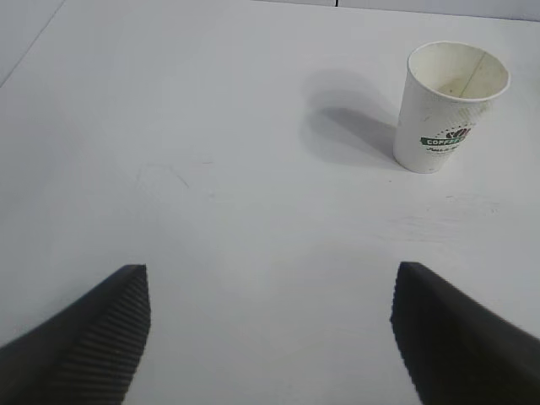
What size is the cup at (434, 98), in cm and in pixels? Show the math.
True size ≈ 12.6 cm
Endpoints: (393, 149), (477, 48)
Size in pixels = sqrt((477 - 393)^2 + (149 - 48)^2) = 131 px
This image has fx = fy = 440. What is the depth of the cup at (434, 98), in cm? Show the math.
Depth = focal length * true size / size in pixels = 440 * 12.6 / 131 = 42.3 cm
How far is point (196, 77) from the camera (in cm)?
55.8
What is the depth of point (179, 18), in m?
0.63
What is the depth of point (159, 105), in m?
0.53
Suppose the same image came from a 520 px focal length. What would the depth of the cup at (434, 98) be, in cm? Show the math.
Depth = focal length * true size / size in pixels = 520 * 12.6 / 131 = 50.0 cm
